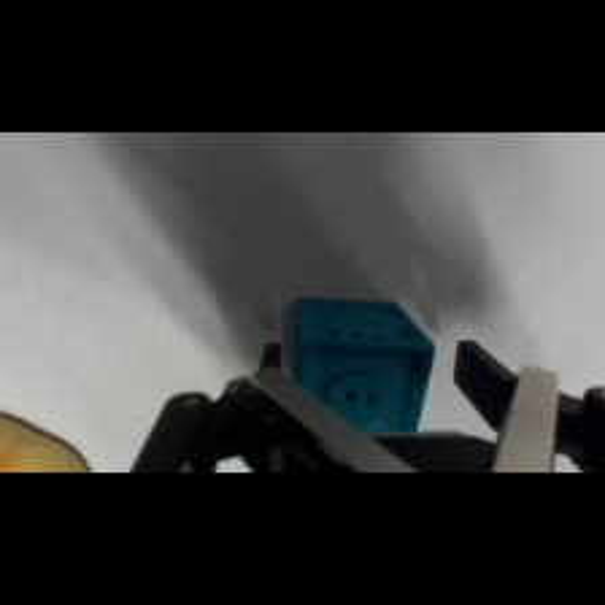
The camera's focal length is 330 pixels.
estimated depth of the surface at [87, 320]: 6.8 in.
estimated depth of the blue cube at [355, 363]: 5.1 in.
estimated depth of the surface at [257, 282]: 6.6 in.
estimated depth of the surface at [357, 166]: 5.9 in.
